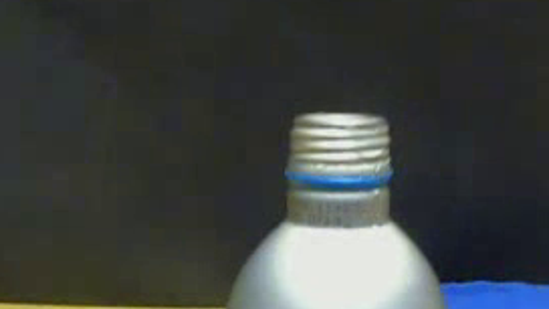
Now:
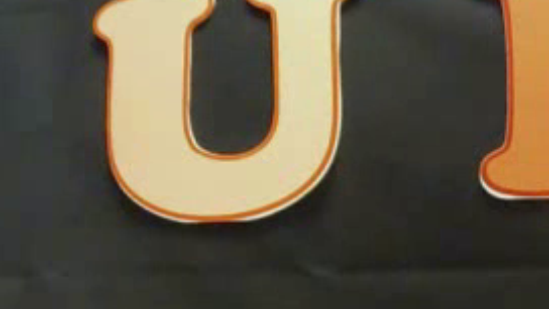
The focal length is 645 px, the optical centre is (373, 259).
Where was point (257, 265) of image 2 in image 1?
out of view
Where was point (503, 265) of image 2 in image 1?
out of view
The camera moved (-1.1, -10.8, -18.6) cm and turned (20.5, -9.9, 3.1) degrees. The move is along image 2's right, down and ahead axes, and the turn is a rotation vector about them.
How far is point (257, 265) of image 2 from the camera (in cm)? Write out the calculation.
Same point in image 1: out of view, so can't triangulate
Depth ≈ 67.1 cm
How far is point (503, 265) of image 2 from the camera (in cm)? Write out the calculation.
Same point in image 1: out of view, so can't triangulate
Depth ≈ 63.1 cm
